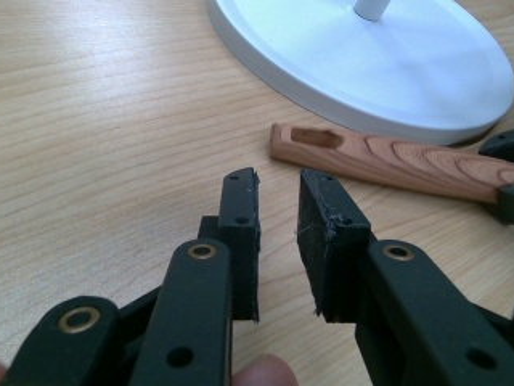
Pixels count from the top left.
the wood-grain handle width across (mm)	20
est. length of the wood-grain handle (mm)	108
